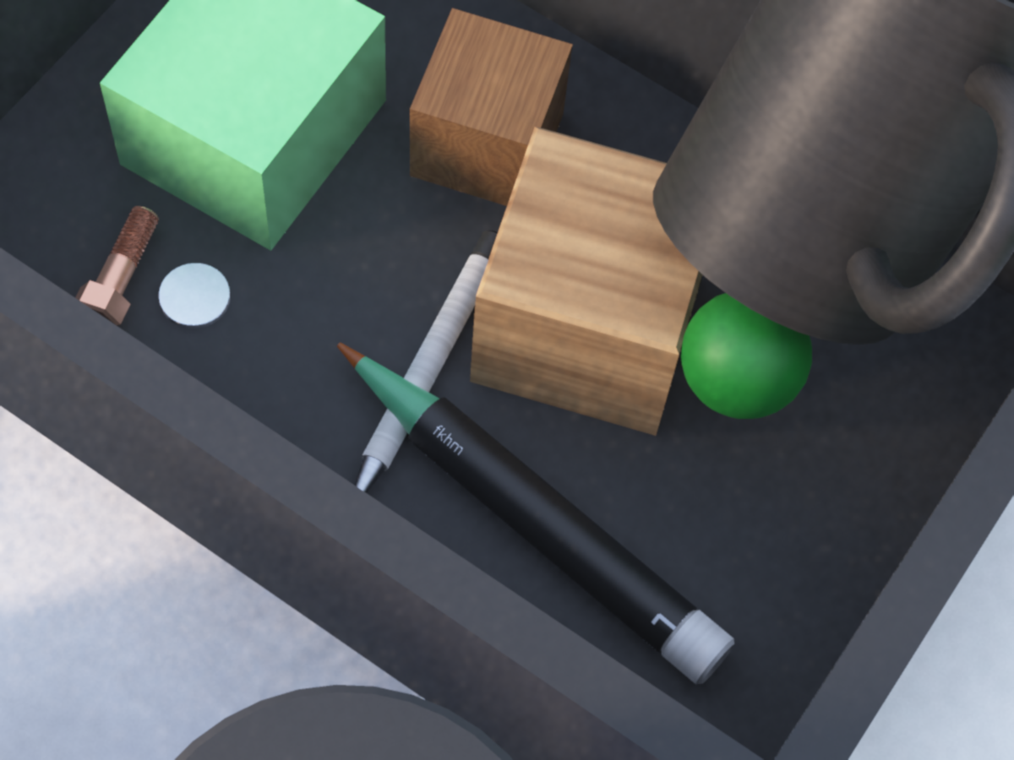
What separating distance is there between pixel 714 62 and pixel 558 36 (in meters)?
0.054

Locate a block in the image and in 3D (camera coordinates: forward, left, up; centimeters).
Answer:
[485, 105], at (53.3, 0.6, 7.3)

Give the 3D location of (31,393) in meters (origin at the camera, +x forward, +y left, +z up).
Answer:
(0.500, 0.119, -0.003)

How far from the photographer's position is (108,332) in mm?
458

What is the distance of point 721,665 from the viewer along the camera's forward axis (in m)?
0.506

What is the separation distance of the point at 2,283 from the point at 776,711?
0.216 meters

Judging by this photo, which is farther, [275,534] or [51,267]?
[51,267]

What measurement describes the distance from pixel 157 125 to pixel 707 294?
155mm

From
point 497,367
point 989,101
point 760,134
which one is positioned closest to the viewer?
point 989,101

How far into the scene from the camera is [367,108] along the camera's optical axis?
562mm

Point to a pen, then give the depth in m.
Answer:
[428,360], 0.530 m

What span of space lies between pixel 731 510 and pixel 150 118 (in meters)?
0.183

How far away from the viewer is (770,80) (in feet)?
1.454

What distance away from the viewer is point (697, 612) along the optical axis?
0.498 m

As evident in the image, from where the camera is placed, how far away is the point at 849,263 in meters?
0.449

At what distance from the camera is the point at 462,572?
437mm

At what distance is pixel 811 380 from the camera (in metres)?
0.541

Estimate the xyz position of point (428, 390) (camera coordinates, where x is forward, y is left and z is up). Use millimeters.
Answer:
(530, 21, -3)

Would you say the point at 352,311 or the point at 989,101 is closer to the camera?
the point at 989,101
